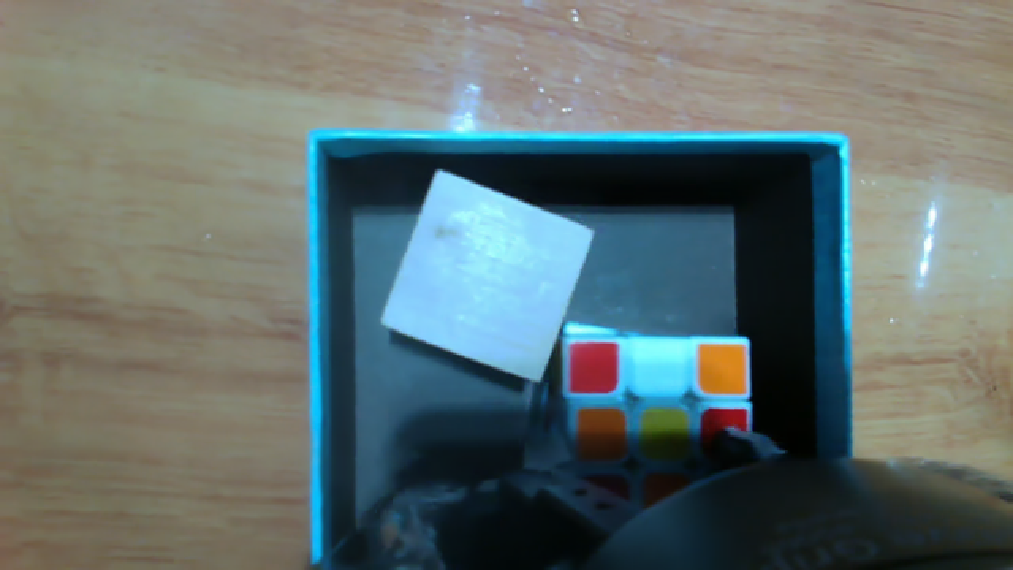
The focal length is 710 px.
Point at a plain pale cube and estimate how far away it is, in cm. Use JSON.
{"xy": [486, 273], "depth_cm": 20.4}
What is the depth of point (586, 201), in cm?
26.2
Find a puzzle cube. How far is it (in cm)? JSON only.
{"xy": [656, 401], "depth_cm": 19.2}
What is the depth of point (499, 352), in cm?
20.3
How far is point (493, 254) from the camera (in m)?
0.204
